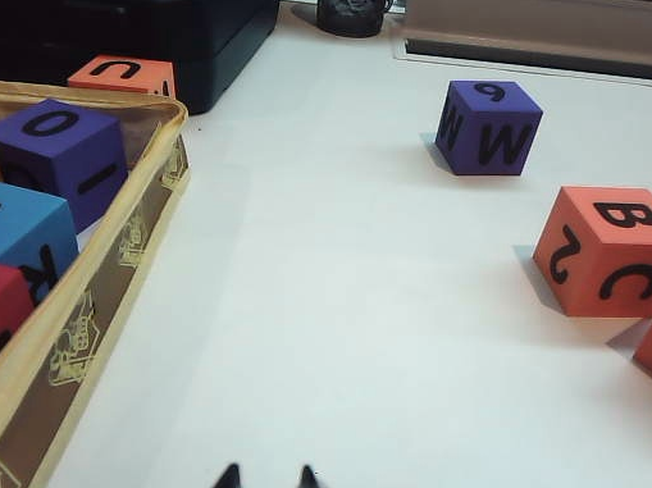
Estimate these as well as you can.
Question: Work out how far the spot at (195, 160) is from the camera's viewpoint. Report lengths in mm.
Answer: 399 mm

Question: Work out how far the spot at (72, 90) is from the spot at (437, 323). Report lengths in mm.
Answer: 256 mm

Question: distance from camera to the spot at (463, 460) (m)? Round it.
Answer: 0.23 m

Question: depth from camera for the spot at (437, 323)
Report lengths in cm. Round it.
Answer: 29 cm

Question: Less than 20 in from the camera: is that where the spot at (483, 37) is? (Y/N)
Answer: N

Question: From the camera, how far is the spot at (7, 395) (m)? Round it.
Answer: 0.18 m

